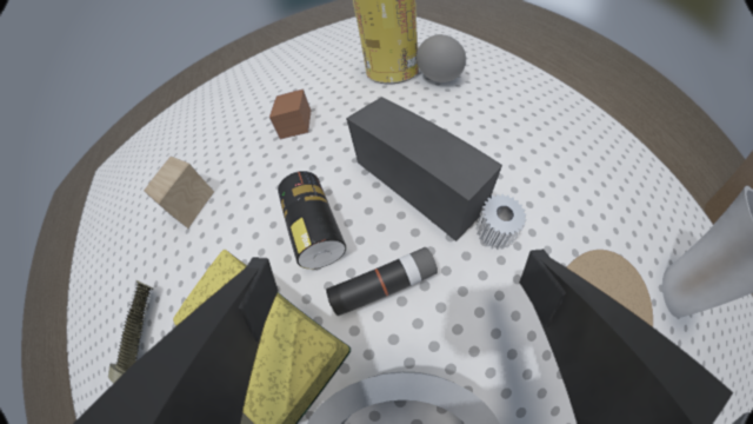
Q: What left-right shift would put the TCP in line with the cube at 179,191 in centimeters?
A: left: 18.3
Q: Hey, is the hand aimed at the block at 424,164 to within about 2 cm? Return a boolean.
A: false
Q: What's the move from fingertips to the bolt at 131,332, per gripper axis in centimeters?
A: left: 21.1, down: 8.1 and back: 0.2
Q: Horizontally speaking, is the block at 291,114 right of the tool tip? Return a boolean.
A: false
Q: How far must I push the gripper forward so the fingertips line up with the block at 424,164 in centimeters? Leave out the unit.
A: 6.4
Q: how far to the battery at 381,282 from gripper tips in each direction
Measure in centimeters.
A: left: 0.8, down: 3.2 and forward: 3.3
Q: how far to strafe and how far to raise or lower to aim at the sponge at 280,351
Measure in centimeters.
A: left: 5.8 and down: 4.5
